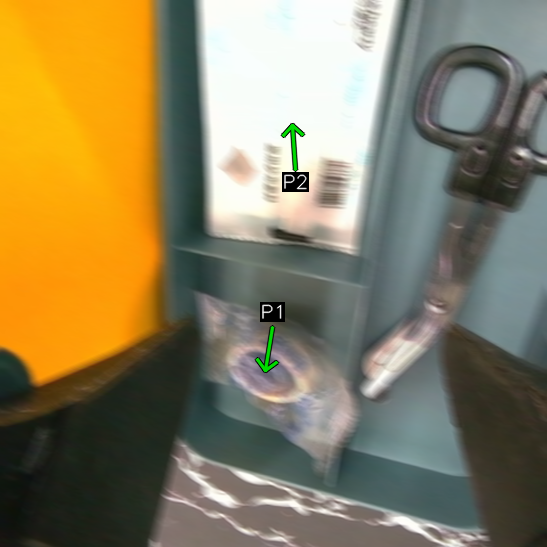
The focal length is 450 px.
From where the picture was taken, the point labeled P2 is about 15 cm away.
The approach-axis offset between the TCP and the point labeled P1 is 1 cm.
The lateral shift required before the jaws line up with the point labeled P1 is 2 cm left.
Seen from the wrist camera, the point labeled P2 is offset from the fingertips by 1 cm left.
